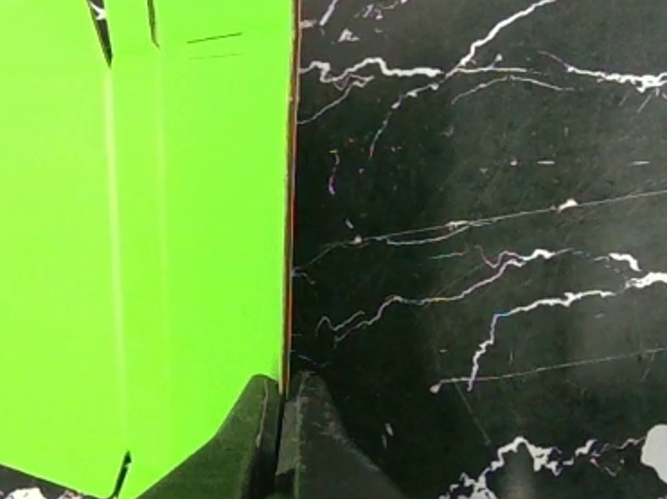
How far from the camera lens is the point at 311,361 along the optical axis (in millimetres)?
227

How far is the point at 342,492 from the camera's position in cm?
8.5

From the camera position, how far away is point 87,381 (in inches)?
9.82

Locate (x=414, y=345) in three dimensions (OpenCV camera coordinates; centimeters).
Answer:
(2.2, 2.7, 21.3)

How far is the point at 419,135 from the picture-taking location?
0.723 ft

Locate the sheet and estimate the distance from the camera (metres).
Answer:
(85,221), 0.239 metres

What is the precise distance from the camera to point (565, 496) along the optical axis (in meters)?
0.19

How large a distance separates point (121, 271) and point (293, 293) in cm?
5.3

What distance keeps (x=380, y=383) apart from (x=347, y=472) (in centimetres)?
12.6

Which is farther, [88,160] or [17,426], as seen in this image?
[17,426]

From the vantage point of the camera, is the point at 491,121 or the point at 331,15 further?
the point at 331,15

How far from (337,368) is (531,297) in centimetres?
5.9

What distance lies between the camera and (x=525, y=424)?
0.645ft

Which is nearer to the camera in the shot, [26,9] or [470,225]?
[470,225]

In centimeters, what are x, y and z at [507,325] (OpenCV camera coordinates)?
(4.5, 2.0, 20.2)

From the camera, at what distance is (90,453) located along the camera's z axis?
0.830 feet

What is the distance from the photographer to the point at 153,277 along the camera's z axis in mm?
231

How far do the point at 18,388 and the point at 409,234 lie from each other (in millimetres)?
145
